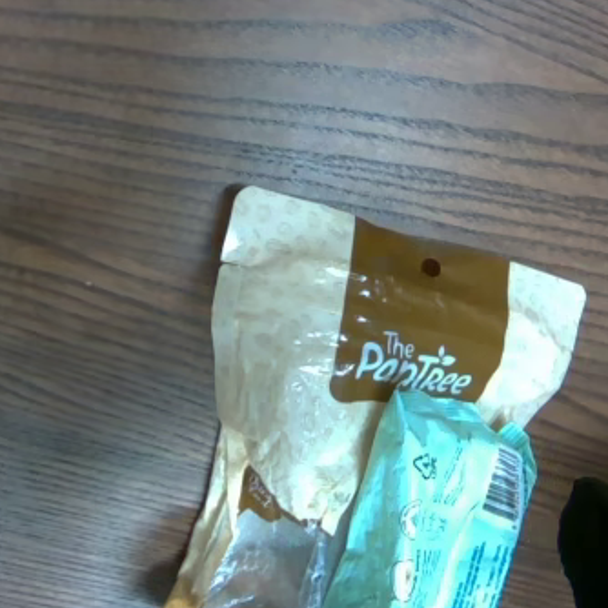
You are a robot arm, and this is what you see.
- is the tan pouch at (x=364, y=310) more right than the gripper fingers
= yep
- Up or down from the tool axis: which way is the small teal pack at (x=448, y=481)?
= down
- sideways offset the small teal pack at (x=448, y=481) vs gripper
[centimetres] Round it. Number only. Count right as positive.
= +6
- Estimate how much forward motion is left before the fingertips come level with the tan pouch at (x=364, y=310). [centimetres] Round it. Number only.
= 11
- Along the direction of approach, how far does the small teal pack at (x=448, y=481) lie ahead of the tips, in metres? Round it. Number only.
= 0.08
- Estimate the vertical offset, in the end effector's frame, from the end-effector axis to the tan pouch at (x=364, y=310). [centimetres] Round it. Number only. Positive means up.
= -2
